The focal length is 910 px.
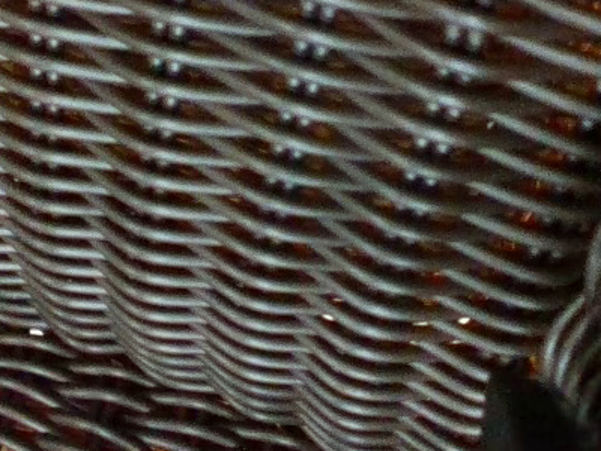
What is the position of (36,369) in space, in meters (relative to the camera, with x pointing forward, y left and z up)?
(0.232, 0.067, -0.037)

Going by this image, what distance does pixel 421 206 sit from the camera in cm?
17.9

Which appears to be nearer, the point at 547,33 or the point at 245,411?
the point at 547,33

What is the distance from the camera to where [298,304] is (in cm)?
19.8

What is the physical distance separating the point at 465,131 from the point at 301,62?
32 millimetres

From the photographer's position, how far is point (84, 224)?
203 mm

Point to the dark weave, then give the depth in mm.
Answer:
(217,119), 180 mm

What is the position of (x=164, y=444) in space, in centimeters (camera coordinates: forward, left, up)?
(22.6, 3.4, -5.4)

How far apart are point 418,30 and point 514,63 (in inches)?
0.69

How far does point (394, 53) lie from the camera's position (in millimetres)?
165

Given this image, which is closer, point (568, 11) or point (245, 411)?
point (568, 11)

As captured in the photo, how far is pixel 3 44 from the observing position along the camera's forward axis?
0.18 m

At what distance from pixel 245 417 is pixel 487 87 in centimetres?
10.5

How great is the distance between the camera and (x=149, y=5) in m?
0.17

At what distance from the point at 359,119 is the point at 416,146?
12mm

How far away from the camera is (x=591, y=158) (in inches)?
6.52

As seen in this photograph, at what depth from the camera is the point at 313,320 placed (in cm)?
19.9

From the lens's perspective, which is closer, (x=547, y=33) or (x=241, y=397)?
(x=547, y=33)
